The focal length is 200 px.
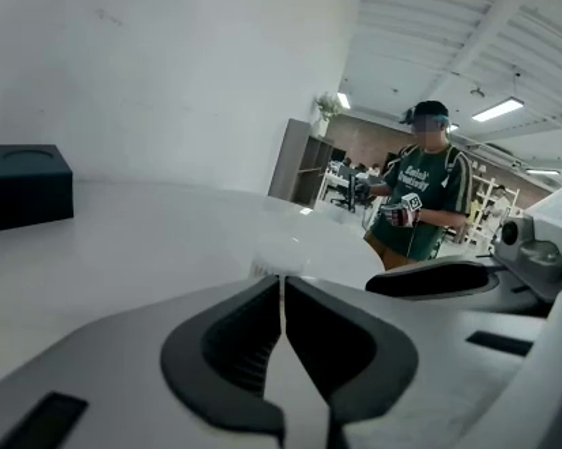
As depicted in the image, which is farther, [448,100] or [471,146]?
[471,146]

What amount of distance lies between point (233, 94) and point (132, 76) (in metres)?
0.338

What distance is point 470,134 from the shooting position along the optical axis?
11.325ft

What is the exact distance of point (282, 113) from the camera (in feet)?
2.998

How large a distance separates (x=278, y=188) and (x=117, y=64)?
3.115 feet

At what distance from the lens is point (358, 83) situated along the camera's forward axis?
11.403 feet

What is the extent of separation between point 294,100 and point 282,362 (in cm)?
111.3

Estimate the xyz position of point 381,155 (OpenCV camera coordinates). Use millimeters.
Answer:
(2220, -1432, 4032)

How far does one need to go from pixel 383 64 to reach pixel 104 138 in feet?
12.387

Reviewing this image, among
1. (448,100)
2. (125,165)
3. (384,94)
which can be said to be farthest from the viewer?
(384,94)

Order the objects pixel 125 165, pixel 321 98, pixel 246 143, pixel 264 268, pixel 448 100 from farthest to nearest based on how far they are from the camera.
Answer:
pixel 448 100, pixel 321 98, pixel 246 143, pixel 125 165, pixel 264 268

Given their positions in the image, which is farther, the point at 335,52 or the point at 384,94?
the point at 384,94

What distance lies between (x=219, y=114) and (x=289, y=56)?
1.630 ft

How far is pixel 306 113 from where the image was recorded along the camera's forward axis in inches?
47.16

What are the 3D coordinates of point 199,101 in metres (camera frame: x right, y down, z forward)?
(-0.226, -0.324, 0.466)

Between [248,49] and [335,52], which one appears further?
[335,52]

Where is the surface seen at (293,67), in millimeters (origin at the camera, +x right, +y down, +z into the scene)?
(59, -744, 794)

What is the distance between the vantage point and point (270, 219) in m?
0.467

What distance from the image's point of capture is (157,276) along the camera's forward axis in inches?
8.70

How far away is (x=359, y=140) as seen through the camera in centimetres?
406.0

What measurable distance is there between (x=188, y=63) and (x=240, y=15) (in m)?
0.244

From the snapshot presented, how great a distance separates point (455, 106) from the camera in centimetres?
270.2

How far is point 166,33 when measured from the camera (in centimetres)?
28.3
